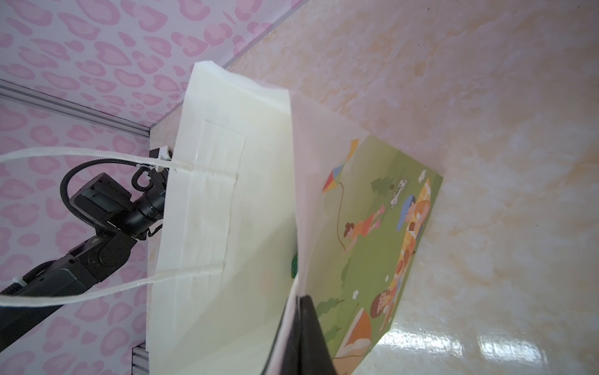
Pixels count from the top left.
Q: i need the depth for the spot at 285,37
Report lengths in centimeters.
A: around 46.0cm
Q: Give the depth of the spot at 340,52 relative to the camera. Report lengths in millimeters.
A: around 381mm
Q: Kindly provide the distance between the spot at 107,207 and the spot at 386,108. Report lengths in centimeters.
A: around 50.9cm
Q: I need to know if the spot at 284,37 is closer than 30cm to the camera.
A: no
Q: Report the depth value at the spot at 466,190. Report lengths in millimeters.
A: around 263mm
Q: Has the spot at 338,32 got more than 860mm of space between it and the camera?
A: no
